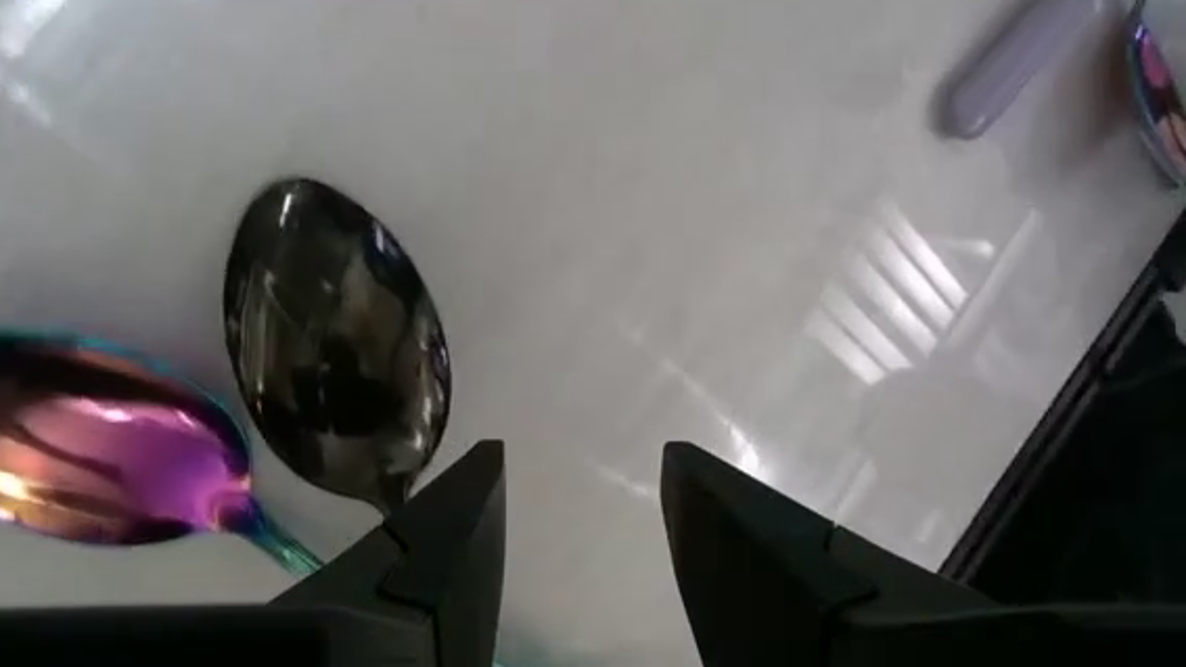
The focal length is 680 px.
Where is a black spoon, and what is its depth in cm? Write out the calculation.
Pixel: (339, 369)
Opposite edges: (236, 378), (436, 311)
Size in pixels = √((436 - 236)² + (378 - 311)²) = 211 px
Actual size ≈ 5.2 cm
Depth = focal length · actual size / size in pixels = 680 · 5.2 / 211 = 16.8 cm
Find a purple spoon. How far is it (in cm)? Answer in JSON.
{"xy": [57, 435], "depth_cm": 14.5}
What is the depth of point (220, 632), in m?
0.035
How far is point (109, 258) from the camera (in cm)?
15.1
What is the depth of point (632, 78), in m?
0.206
